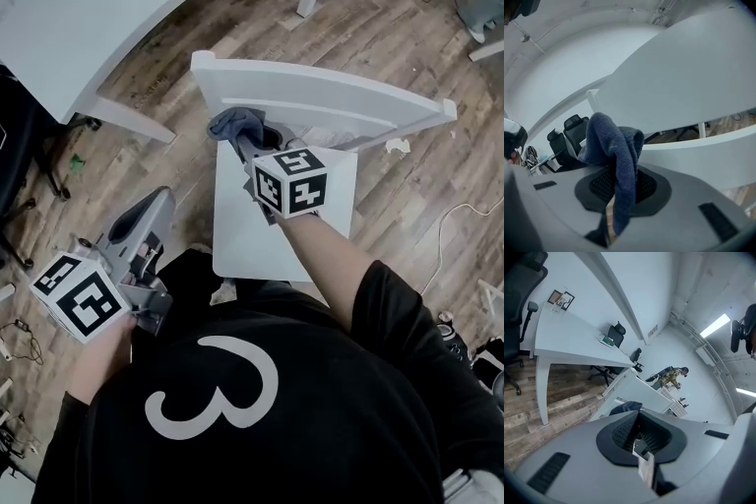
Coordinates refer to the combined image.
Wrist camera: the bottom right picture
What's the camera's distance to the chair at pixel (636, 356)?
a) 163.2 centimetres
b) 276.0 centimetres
b
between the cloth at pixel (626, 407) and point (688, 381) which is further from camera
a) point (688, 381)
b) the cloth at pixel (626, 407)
a
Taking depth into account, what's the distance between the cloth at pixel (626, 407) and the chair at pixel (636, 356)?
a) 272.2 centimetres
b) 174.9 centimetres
a
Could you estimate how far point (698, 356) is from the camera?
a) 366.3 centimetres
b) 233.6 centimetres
b
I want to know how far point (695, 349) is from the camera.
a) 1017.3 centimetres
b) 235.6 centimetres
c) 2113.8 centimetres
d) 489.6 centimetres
b
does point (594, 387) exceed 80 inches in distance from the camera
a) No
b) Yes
a
